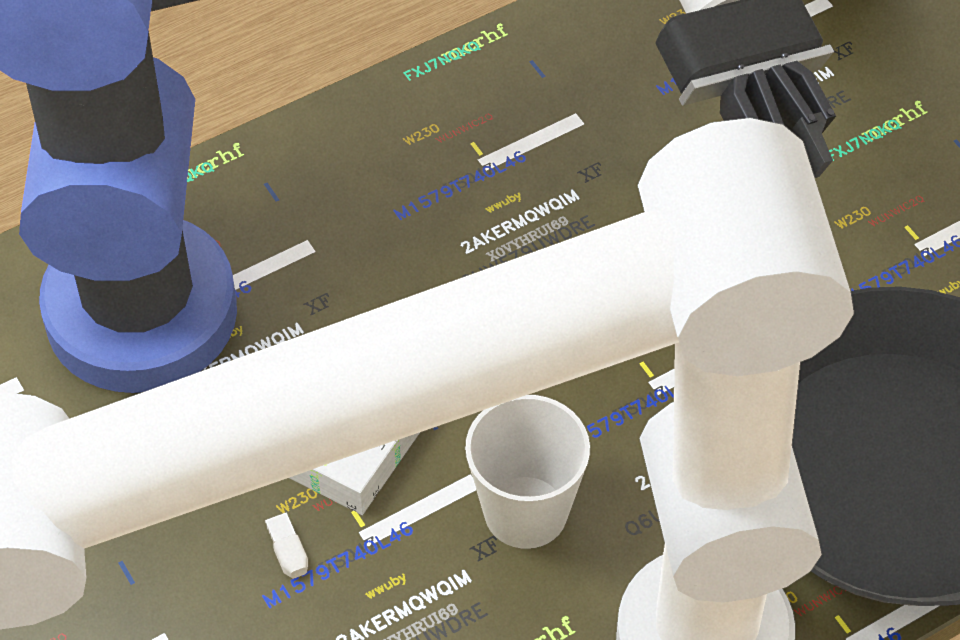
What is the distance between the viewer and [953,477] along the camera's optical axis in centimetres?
148.4

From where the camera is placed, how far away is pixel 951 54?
169.7cm

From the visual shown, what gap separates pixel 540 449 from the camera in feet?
4.796

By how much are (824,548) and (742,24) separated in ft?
1.114

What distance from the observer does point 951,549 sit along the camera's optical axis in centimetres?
145.3

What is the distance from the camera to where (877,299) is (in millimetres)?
1521

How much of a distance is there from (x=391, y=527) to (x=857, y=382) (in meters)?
0.330

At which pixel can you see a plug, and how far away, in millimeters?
(287,546), 1443 millimeters

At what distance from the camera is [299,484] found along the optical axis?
1.487 meters

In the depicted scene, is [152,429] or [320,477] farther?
[320,477]

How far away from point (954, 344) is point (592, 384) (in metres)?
0.245

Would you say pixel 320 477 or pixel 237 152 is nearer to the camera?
pixel 320 477

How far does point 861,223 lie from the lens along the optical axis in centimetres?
160.7

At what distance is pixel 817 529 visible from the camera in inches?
57.56

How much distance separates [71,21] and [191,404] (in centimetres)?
26.1

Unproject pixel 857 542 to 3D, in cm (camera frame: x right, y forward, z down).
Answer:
(24.3, 145.7, 14.3)

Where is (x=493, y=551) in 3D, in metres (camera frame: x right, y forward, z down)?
(0.009, 1.458, 0.149)

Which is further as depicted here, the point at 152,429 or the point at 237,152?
the point at 237,152
